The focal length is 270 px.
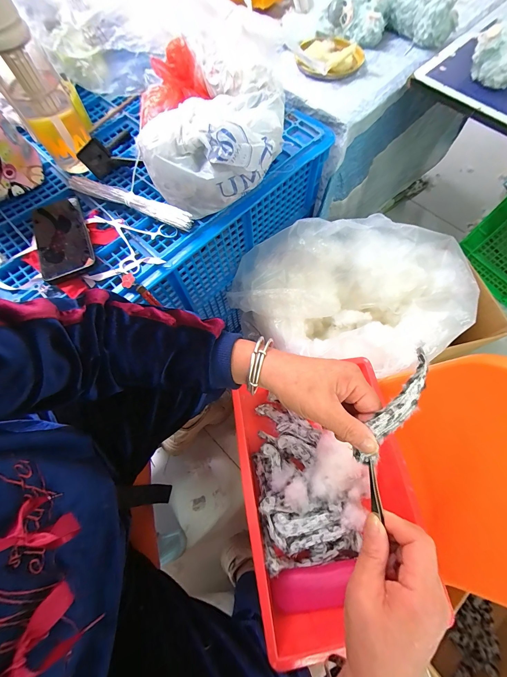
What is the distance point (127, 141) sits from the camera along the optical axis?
55.5cm

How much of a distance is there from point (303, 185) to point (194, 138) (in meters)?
0.267

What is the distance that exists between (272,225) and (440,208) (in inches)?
36.90

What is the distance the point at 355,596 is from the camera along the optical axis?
22.4 centimetres

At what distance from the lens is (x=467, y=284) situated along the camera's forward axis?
0.553 m

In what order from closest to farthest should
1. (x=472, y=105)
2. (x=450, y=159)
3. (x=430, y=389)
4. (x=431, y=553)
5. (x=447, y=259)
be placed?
(x=431, y=553) → (x=430, y=389) → (x=472, y=105) → (x=447, y=259) → (x=450, y=159)

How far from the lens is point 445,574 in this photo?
0.399 meters

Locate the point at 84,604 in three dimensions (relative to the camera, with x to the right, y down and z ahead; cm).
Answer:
(-16.2, 25.5, 26.2)

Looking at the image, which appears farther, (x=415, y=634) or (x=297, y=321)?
(x=297, y=321)

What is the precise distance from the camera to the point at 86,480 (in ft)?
1.037

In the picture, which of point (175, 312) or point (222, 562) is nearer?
point (175, 312)

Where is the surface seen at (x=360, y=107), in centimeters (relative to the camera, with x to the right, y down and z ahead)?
(20.9, -45.1, 53.4)

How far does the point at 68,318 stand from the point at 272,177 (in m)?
0.403

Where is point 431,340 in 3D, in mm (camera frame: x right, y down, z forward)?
(324, 3, 496)

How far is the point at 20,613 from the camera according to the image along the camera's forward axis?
21.2 centimetres

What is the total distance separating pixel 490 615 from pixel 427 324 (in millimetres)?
739

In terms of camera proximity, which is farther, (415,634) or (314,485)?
(314,485)

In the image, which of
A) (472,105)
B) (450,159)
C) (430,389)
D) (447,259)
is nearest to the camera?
(430,389)

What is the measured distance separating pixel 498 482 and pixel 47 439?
52.7cm

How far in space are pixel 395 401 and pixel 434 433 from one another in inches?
8.38

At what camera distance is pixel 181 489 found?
772mm

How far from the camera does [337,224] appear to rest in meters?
0.503

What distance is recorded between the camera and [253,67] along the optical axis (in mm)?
489
